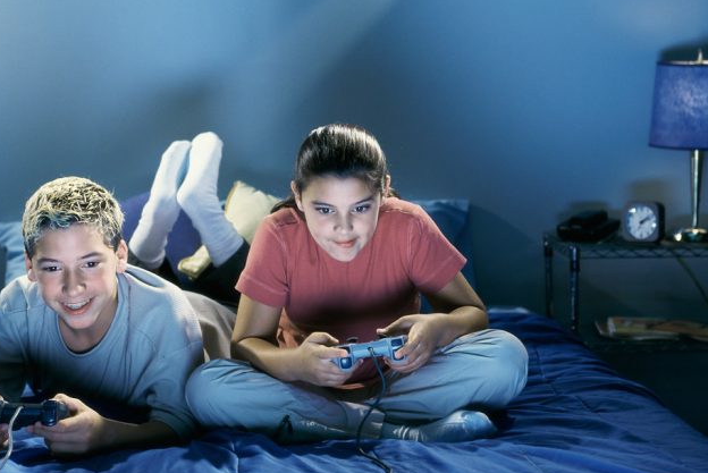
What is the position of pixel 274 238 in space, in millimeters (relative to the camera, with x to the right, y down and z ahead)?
(-169, 5, 2016)

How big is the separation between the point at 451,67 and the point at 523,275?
0.71 m

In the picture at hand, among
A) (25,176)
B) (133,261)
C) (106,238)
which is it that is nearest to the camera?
(106,238)

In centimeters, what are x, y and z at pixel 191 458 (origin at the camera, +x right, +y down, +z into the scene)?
(-28, 38, 162)

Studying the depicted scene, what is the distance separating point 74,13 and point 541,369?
1795 millimetres

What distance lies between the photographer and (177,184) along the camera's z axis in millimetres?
2591

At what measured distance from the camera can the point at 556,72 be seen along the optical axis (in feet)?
9.92

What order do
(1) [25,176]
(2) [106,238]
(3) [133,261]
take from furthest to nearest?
1. (1) [25,176]
2. (3) [133,261]
3. (2) [106,238]

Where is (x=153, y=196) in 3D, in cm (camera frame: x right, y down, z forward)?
(-53, -10, 252)

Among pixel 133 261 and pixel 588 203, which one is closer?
pixel 133 261

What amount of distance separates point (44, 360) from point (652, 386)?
2.06 metres

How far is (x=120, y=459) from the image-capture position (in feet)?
5.32

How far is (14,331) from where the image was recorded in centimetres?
185

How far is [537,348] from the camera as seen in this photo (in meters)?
2.35

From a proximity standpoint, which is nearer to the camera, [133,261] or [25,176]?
[133,261]

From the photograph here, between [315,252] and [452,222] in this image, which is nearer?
[315,252]

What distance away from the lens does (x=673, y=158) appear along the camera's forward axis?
3.08 meters

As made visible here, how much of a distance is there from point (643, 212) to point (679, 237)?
128mm

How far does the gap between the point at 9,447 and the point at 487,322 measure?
976 mm

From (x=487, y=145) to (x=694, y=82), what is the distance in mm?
649

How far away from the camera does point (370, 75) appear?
3.01 m

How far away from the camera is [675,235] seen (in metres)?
2.85

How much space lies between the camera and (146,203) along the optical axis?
104 inches
